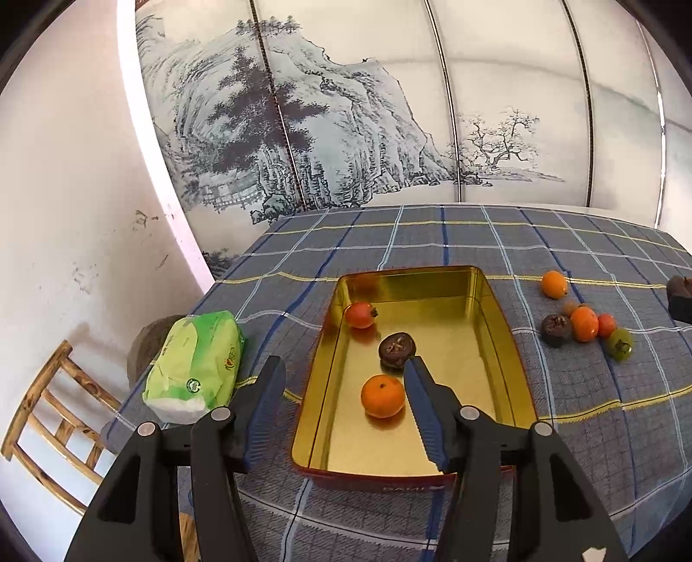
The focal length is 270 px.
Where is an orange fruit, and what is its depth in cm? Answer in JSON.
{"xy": [383, 395], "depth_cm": 20.7}
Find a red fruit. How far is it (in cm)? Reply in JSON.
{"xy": [359, 314], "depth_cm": 30.2}
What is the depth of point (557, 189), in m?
0.603
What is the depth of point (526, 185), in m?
0.639
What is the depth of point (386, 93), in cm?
58.2
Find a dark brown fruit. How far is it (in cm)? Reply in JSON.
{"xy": [397, 348], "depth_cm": 25.5}
